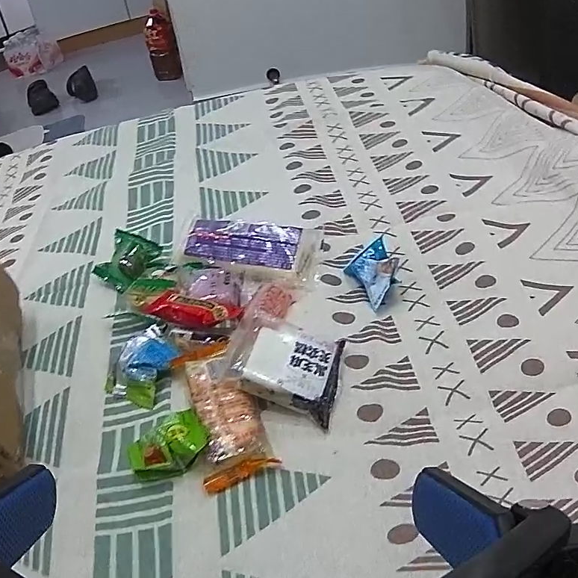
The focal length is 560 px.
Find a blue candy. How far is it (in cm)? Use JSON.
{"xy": [374, 269], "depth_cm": 42.0}
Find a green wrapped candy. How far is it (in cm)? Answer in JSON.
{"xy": [168, 444], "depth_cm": 34.6}
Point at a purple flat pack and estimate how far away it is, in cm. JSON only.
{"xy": [246, 242], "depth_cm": 47.4}
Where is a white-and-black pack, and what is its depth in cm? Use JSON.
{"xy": [291, 373], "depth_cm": 35.9}
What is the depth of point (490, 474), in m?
0.299
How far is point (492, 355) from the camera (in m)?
0.362
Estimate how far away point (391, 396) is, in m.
0.361
